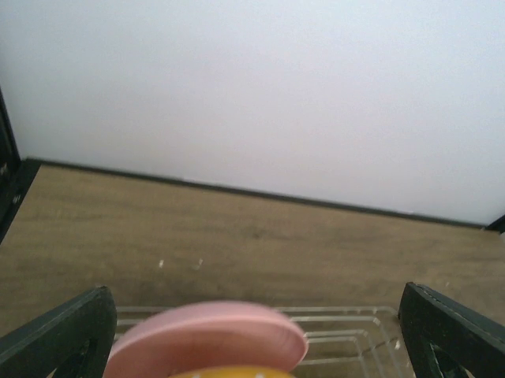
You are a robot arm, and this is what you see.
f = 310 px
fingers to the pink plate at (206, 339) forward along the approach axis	14.8 centimeters
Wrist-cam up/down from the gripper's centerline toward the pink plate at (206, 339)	down
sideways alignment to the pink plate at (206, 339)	5.1 centimeters left
